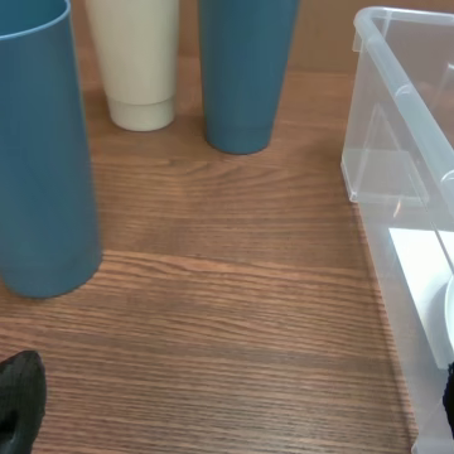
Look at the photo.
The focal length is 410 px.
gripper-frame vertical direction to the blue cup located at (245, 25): up
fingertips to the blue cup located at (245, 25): 0.29 metres
